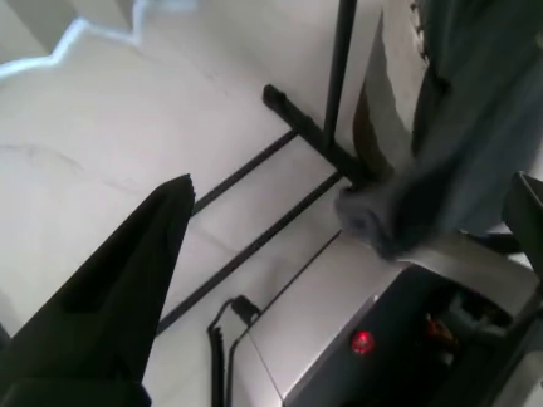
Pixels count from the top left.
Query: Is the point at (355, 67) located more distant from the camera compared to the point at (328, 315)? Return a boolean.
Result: true
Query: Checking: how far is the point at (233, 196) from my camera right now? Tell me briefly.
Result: 34.1 in from the camera.
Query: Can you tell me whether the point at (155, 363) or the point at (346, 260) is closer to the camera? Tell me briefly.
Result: It's the point at (346, 260).
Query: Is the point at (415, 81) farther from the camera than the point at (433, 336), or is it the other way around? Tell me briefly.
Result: That would be the point at (433, 336).
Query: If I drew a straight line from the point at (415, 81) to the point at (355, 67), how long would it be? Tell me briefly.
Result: Close to 20.0 in.
